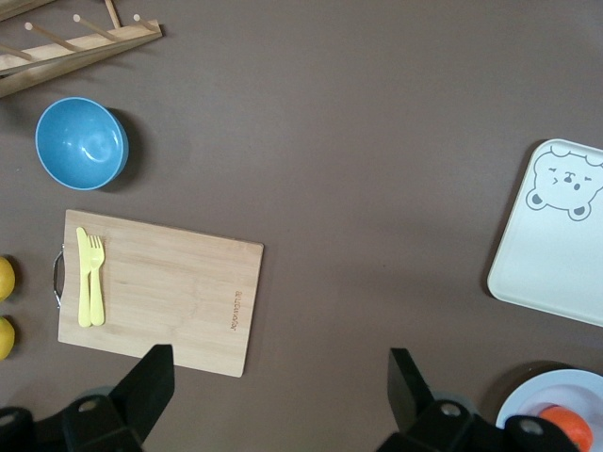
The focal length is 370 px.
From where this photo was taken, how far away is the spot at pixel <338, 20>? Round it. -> 21 inches
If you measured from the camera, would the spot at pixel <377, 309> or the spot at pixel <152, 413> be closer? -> The spot at pixel <152, 413>
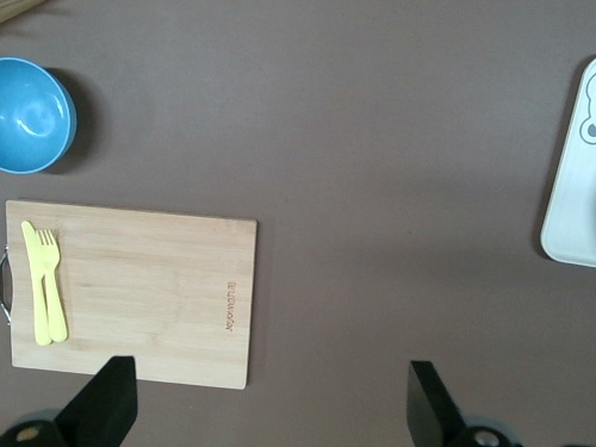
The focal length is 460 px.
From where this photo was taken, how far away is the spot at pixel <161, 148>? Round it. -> 23 inches
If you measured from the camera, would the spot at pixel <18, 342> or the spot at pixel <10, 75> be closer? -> The spot at pixel <10, 75>
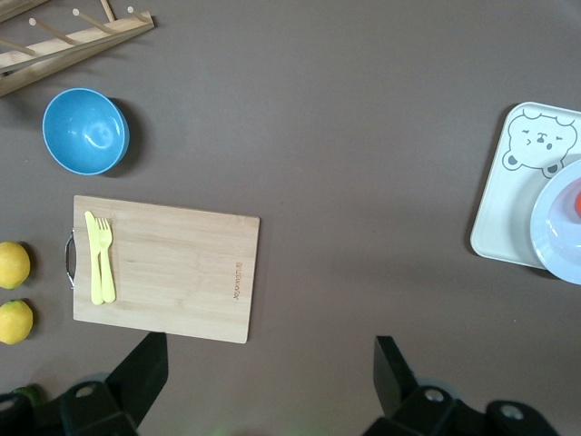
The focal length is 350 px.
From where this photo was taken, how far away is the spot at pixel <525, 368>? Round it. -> 26 inches
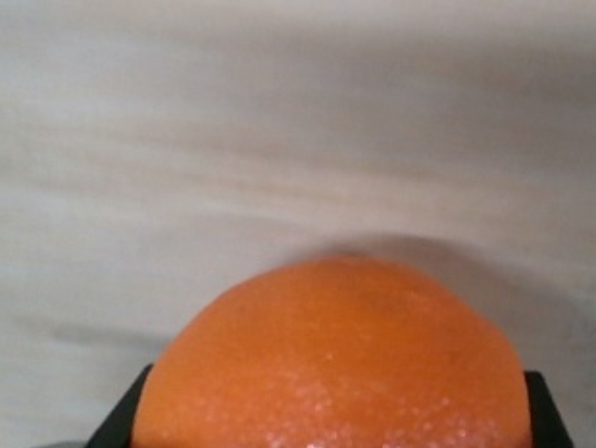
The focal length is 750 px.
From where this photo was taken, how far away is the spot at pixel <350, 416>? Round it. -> 5 inches
